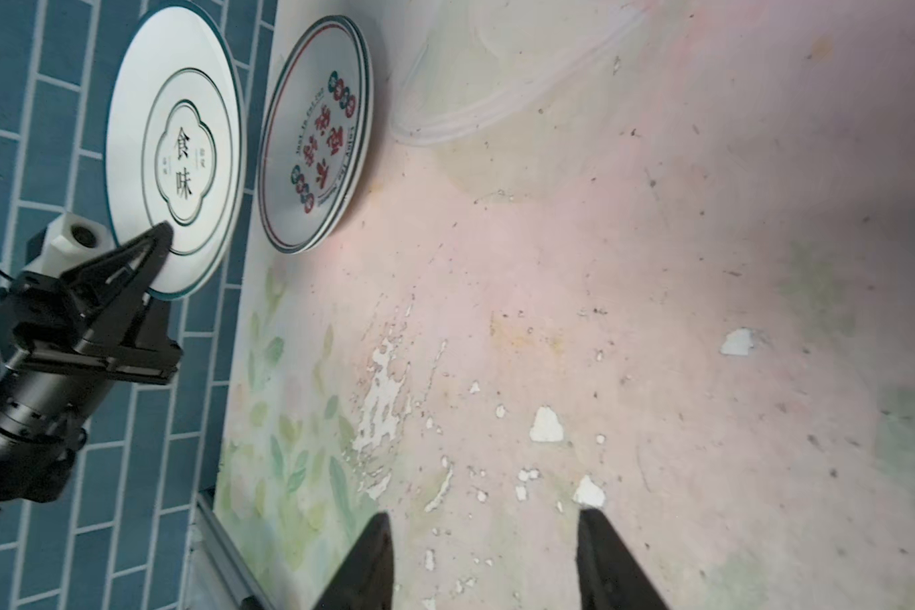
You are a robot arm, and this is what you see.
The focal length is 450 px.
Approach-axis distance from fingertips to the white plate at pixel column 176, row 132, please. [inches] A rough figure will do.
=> Approx. 9 inches.
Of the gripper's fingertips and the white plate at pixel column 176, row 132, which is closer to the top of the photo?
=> The white plate at pixel column 176, row 132 is nearer the top of the photo than the gripper's fingertips.
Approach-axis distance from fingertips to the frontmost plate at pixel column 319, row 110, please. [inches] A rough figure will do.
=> Approx. 16 inches.
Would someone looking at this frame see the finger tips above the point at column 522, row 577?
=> Yes.
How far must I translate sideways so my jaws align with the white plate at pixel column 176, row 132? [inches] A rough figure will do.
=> It's 8 inches to the left.
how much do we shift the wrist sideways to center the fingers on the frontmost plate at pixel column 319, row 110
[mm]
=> That's 155 millimeters to the left.
